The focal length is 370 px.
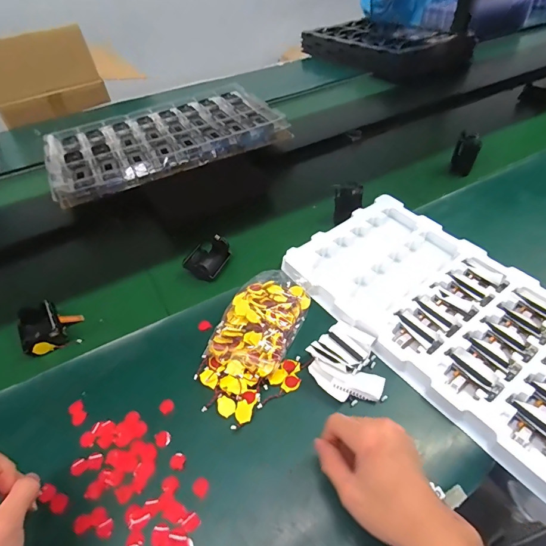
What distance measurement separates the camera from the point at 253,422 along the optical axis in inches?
16.46

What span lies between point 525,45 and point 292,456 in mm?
1857

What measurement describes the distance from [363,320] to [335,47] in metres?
1.198

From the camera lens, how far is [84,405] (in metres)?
0.441

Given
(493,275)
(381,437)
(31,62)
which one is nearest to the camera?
(381,437)

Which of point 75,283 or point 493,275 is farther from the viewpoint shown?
point 75,283

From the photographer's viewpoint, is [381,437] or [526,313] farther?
[526,313]

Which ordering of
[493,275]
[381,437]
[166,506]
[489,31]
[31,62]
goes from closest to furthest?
[381,437]
[166,506]
[493,275]
[31,62]
[489,31]

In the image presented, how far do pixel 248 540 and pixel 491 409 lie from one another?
0.938 feet

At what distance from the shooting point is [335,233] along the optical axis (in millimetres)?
603

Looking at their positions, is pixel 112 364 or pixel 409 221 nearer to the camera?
pixel 112 364

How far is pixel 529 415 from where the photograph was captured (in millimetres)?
409

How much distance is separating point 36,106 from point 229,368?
3.748ft

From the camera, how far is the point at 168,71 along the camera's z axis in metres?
2.404

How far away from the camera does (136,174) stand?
0.742 m

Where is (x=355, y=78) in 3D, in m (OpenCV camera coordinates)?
(0.278, -0.652, 1.241)

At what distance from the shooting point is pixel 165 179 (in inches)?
29.29

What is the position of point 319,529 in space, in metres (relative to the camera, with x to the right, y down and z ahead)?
(0.043, 0.241, 0.347)

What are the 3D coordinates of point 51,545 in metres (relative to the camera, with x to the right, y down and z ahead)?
(-0.209, 0.256, 0.348)

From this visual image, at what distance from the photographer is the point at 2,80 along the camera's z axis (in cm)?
105.3

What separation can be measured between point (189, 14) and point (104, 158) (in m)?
1.867

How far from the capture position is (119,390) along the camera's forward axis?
449 mm

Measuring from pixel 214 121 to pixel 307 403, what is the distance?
27.25 inches
